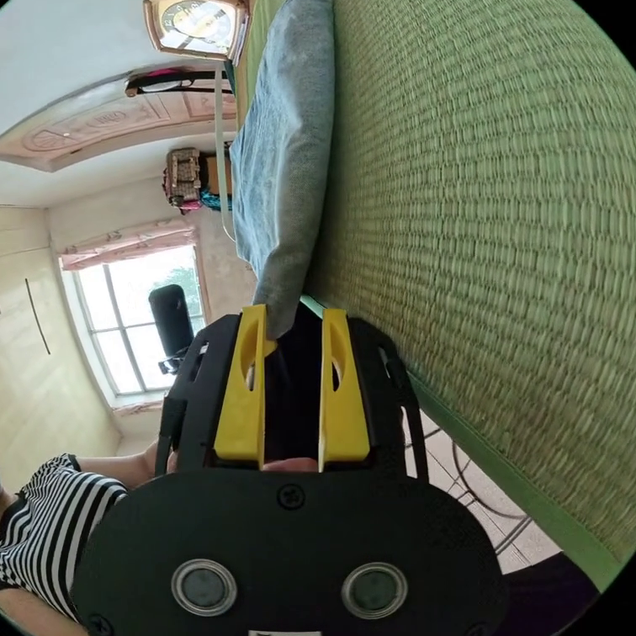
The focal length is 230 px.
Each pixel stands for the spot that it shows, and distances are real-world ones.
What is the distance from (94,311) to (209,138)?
124.41 inches

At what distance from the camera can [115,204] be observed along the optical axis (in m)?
2.11

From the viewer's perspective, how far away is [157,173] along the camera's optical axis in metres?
2.12

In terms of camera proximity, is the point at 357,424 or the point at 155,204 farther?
the point at 155,204

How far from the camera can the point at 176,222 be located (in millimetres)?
2458

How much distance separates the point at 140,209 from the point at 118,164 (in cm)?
80.5

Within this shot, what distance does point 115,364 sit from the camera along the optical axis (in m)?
3.11

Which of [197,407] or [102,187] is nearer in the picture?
[197,407]

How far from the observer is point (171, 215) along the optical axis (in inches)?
96.53

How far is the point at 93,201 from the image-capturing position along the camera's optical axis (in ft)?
6.46

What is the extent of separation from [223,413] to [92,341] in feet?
14.96

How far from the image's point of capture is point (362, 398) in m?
0.08

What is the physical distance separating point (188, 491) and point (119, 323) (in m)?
4.20

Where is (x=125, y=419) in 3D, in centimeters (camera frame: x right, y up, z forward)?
(-351.8, -191.8, 321.3)

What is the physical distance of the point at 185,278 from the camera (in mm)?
2985

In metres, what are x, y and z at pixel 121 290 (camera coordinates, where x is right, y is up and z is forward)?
(-2.905, 0.411, 2.729)

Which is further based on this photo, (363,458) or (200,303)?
(200,303)

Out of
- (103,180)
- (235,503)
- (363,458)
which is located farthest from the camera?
(103,180)

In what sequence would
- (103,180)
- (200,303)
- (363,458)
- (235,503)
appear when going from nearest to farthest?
(235,503) → (363,458) → (103,180) → (200,303)

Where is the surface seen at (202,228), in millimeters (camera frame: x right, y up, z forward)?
(-1453, 1149, 2644)

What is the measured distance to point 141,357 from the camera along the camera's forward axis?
326.2 cm

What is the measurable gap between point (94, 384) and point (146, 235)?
2808 millimetres

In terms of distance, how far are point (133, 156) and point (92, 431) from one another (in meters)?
4.08
